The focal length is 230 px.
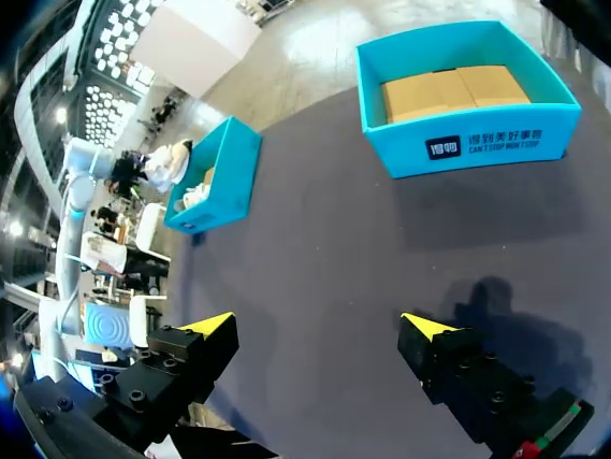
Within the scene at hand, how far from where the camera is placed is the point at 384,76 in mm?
448

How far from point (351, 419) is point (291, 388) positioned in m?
0.148

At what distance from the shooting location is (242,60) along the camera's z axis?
13.882 ft

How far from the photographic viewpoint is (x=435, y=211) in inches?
13.18

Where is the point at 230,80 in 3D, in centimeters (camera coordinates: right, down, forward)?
(-171.2, -330.3, 402.2)

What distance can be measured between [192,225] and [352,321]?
622 mm

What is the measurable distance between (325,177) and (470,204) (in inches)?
12.23

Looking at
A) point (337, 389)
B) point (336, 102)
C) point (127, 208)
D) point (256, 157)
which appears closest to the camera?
point (337, 389)

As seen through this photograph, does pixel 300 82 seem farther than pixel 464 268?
Yes

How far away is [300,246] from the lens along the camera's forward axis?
0.487 metres

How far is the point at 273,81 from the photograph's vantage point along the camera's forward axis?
8.851ft

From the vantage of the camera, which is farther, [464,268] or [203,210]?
[203,210]

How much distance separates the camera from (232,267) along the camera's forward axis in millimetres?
615

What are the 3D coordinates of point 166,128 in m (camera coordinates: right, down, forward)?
(-4.904, -3.544, 6.281)

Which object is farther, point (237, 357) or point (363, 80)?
point (237, 357)

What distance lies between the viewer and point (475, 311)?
0.825 ft

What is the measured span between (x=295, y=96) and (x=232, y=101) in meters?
1.760

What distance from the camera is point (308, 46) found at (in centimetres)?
256.4

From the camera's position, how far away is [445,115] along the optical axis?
225 mm

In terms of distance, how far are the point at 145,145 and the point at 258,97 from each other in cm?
595.9

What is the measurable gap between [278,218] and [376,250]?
263 millimetres

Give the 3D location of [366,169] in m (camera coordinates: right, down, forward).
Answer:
(0.124, -0.124, 0.441)

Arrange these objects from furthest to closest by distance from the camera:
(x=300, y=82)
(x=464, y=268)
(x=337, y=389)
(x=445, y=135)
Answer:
1. (x=300, y=82)
2. (x=337, y=389)
3. (x=464, y=268)
4. (x=445, y=135)
